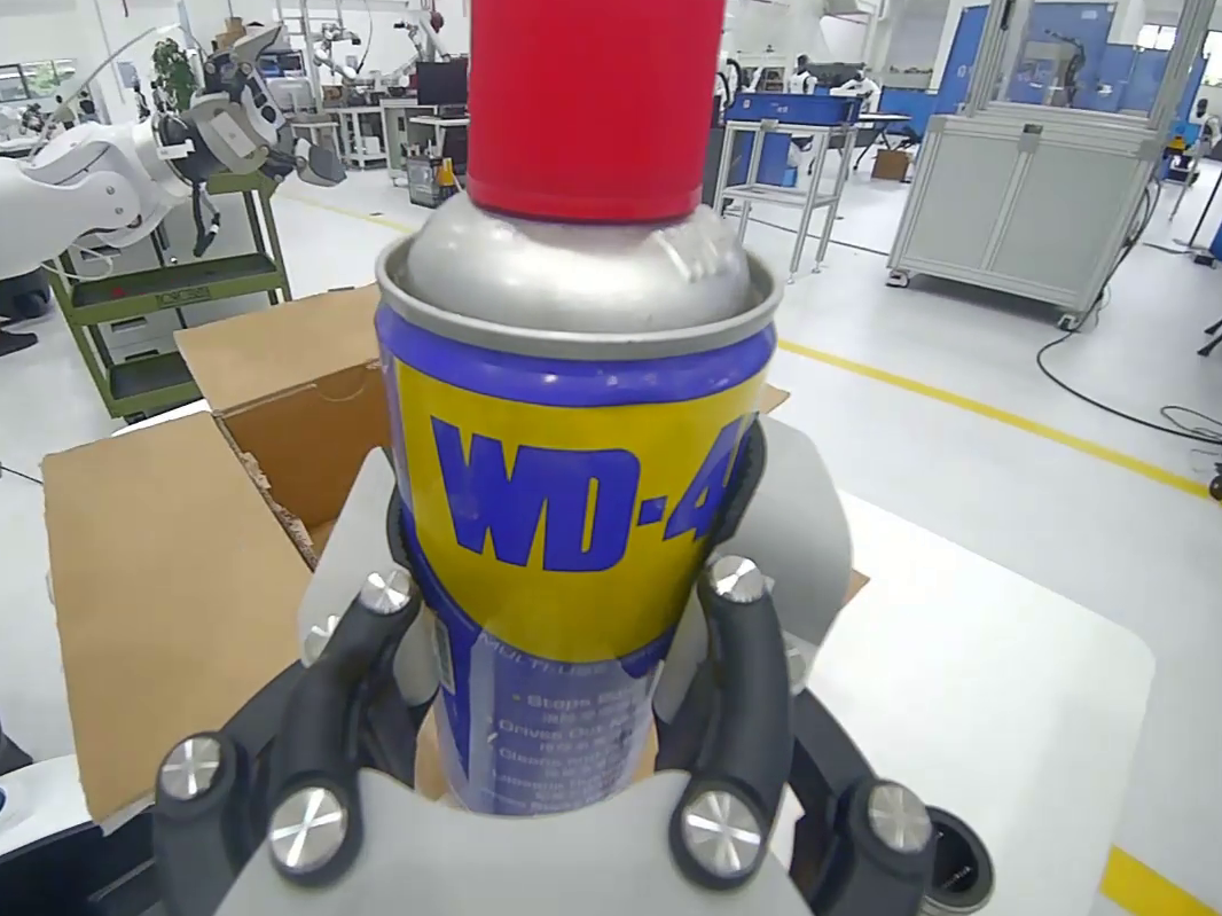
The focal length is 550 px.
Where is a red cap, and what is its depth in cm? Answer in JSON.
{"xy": [590, 86], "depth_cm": 6.2}
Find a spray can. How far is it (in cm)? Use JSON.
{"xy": [576, 326], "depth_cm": 6.9}
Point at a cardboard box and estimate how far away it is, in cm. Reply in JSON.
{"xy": [188, 532], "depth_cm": 32.4}
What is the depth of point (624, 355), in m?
0.067
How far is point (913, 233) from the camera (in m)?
2.917
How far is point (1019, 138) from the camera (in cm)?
244.5
